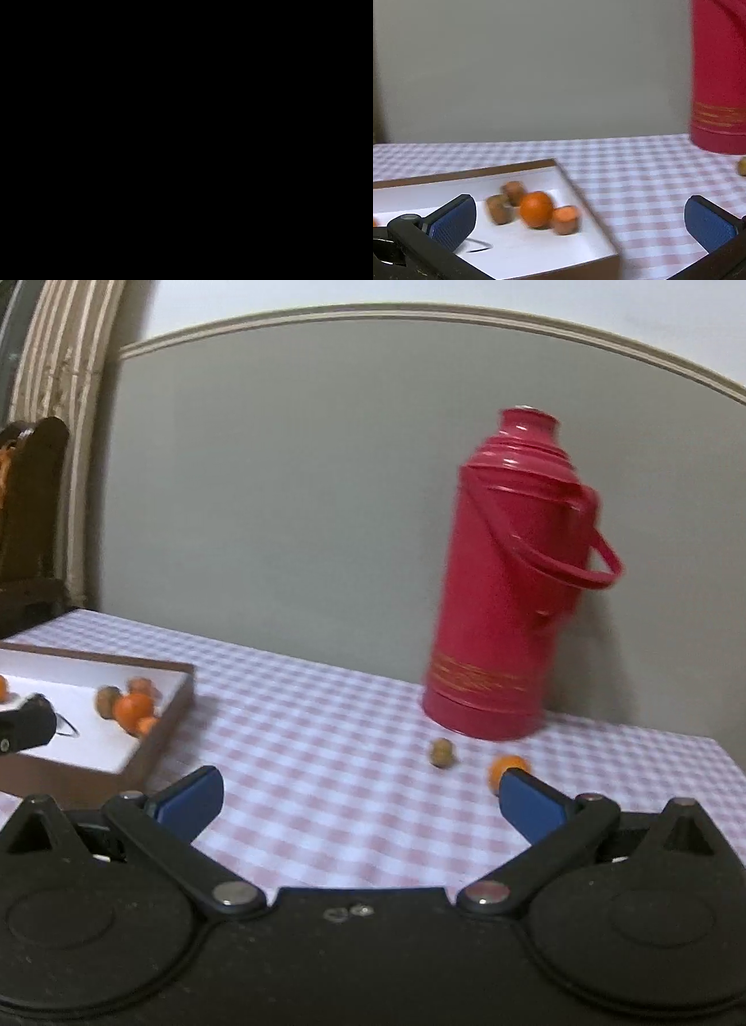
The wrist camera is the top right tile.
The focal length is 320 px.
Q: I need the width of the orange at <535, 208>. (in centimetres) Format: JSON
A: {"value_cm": 3.7}
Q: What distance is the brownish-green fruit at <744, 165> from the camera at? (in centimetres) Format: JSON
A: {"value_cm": 40.8}
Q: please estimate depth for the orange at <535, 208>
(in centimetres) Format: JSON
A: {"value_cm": 32.1}
